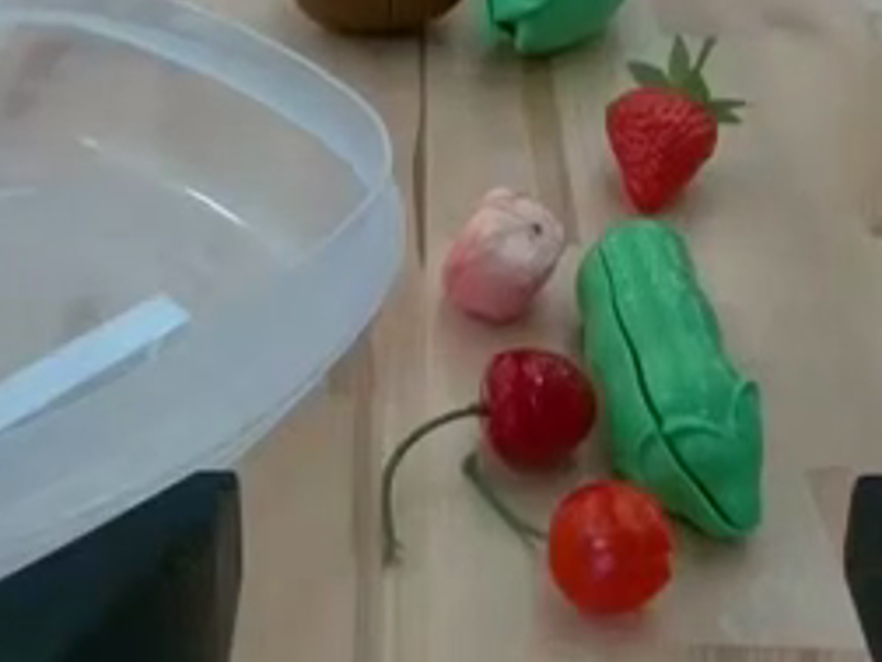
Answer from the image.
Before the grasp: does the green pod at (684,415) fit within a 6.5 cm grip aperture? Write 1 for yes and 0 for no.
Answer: 1
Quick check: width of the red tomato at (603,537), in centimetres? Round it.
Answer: 2 cm.
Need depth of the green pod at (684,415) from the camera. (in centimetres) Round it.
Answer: 23 cm.
